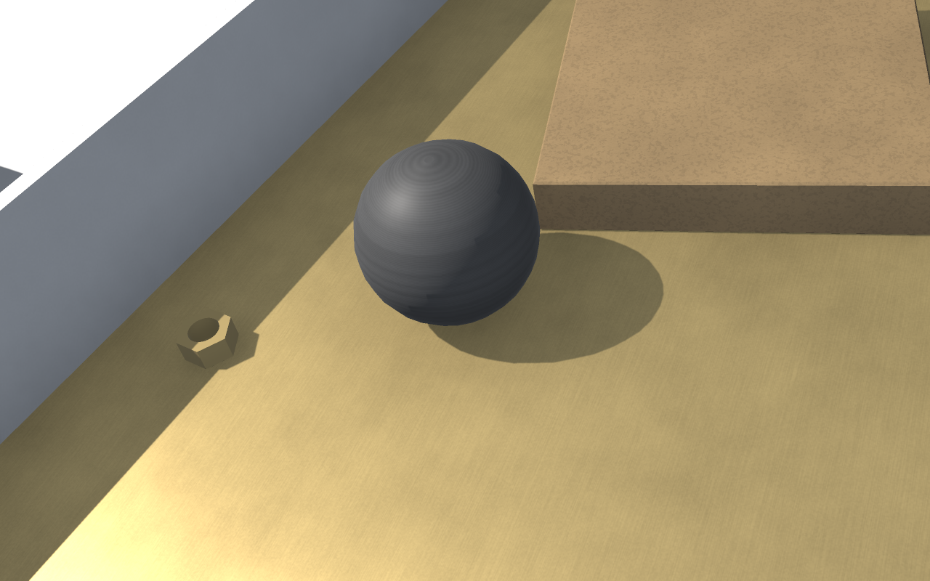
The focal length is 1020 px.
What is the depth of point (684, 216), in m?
0.390
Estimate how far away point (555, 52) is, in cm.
49.8
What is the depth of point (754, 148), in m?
0.386
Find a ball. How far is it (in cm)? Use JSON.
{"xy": [446, 232], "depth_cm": 33.5}
